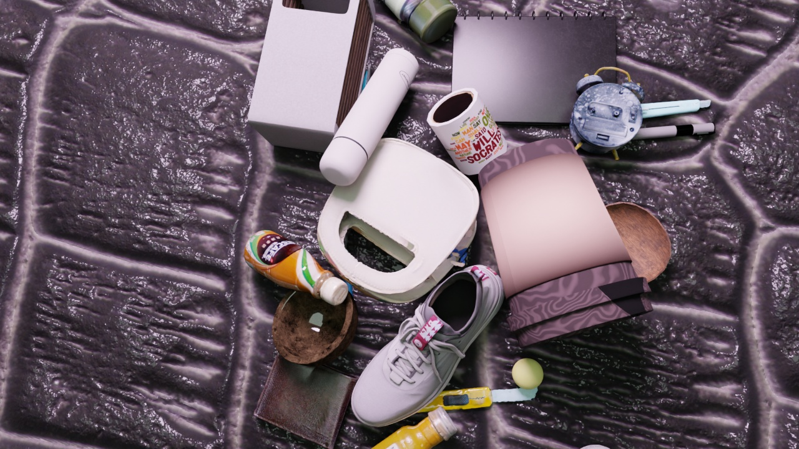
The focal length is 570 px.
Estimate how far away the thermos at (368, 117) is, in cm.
75.6
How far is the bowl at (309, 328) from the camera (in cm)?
76.9
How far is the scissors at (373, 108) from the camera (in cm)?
83.4
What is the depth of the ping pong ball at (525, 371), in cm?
75.1
